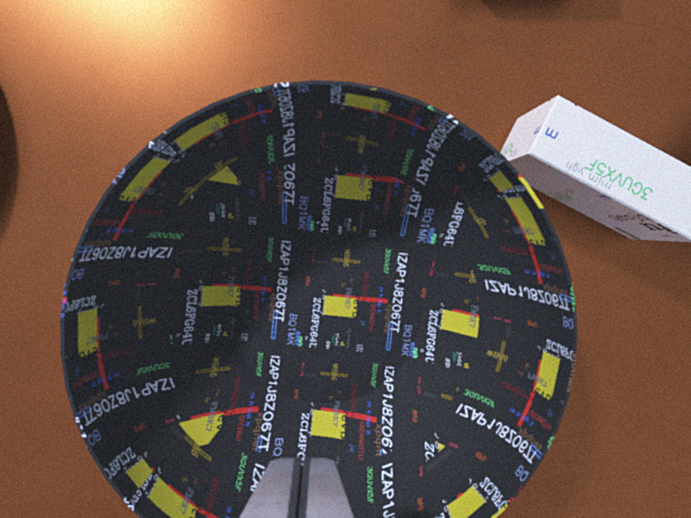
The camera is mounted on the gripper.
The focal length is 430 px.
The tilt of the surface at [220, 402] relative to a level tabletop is 43 deg.
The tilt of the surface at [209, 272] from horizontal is 36 deg.
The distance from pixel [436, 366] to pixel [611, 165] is 12.8 cm.
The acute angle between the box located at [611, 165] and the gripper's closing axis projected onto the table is 26 deg.
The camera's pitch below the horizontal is 85 deg.
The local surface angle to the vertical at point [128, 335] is 30 deg.
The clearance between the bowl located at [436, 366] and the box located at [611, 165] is 2.6 cm.
